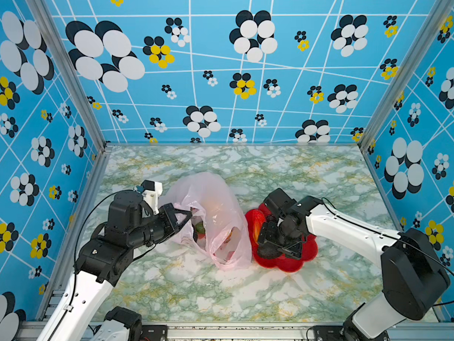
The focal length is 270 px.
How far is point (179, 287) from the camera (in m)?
0.846
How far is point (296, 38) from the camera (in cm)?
91.2
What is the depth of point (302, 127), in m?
1.208
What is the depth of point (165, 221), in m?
0.620
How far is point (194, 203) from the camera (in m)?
0.779
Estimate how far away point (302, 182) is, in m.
1.097
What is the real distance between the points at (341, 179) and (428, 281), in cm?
68.2
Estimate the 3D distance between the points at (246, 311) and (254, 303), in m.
0.034
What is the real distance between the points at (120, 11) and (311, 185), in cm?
90.4
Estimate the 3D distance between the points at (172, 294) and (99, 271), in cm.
41.6
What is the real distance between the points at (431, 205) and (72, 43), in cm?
128.3
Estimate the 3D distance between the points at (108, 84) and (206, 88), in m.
0.370
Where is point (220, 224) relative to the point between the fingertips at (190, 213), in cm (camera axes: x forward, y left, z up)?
12.0, -8.2, -5.3
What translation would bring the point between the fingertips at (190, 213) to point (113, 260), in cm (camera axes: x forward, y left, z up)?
-22.1, 11.8, -4.8
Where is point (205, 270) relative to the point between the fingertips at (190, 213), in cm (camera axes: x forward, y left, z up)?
16.9, -3.5, -21.0
